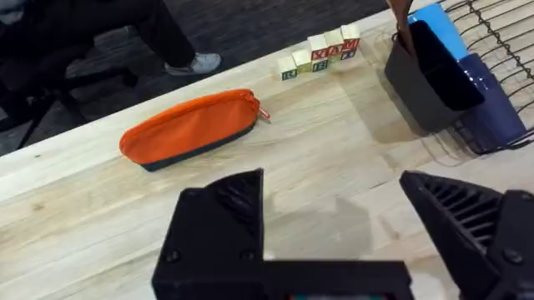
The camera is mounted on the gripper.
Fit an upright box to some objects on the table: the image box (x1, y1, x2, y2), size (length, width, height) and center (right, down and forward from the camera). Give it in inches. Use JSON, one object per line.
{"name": "orange pencil case", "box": [119, 89, 266, 172], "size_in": [8.9, 2.1, 3.8], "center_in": [-4.7, -1.2, 19.9]}
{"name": "wooden letter block", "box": [308, 34, 329, 61], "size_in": [1.3, 1.2, 2.4], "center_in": [3.6, -7.0, 22.3]}
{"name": "wooden letter block", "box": [341, 23, 360, 52], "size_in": [1.6, 1.2, 2.4], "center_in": [5.9, -7.7, 22.5]}
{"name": "wooden letter block", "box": [278, 57, 298, 81], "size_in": [1.4, 1.2, 1.2], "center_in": [1.5, -6.0, 22.7]}
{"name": "wooden letter block", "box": [292, 50, 312, 75], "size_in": [1.4, 1.2, 1.3], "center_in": [2.6, -6.4, 22.7]}

